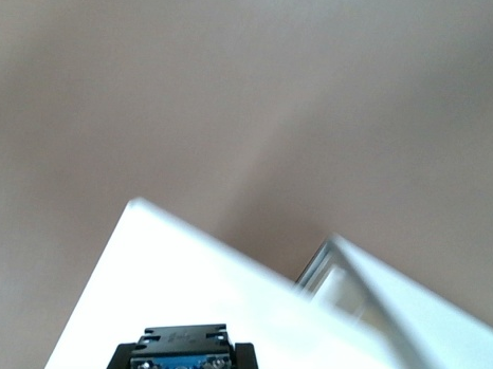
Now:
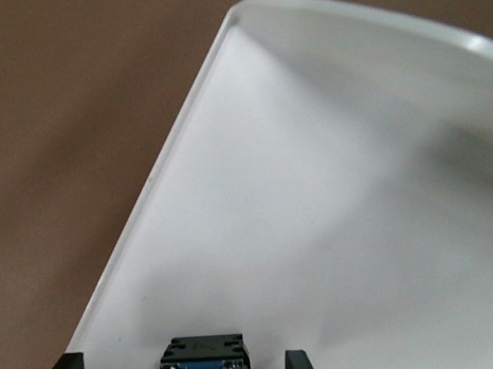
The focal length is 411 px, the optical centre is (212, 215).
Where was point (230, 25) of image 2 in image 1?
[128, 209]
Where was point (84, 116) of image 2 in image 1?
[57, 168]
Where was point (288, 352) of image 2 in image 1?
on the gripper
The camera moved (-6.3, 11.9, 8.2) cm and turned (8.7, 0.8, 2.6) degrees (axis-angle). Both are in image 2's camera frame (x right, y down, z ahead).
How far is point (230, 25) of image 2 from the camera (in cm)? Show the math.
Match in image 1: (128, 209)
Lens distortion: small
Corrected for the turn = (128, 209) rotated by (-8.7, -0.8, -2.6) degrees = (122, 276)
Shift in y = 276 - 25 = 251 px
Pixels from centre = 276 - 215 = 61 px
Depth = (focal length * move down - pixels from centre * move ahead) / shift = (411 * 11.9 - 61 * 8.2) / 251 = (4890.9 - 500.2) / 251 = 4390.7 / 251 = 17.5 cm
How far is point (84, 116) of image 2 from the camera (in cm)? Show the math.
Match in image 1: (57, 168)
Lens distortion: small
Corrected for the turn = (57, 168) rotated by (-8.7, -0.8, -2.6) degrees = (51, 238)
Shift in y = 238 - 116 = 122 px
Pixels from centre = 238 - 215 = 23 px
Depth = (focal length * move down - pixels from centre * move ahead) / shift = (411 * 11.9 - 23 * 8.2) / 122 = (4890.9 - 188.6) / 122 = 4702.3 / 122 = 38.5 cm
